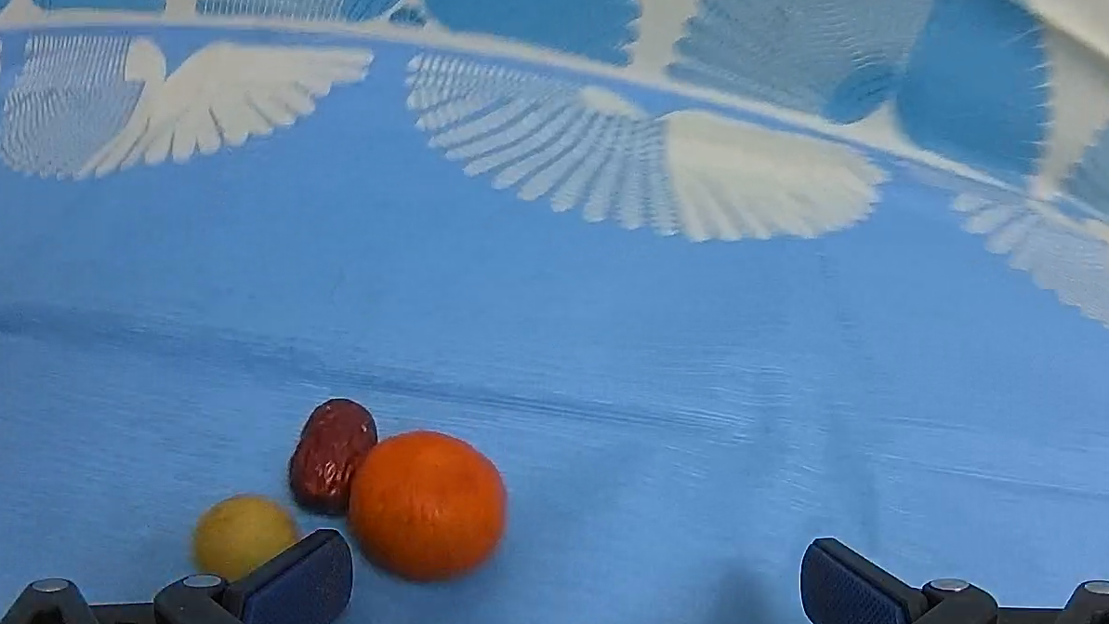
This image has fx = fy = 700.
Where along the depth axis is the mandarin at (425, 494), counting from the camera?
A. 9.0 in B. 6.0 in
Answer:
B
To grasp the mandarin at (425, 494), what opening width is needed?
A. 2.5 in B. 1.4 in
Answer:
B
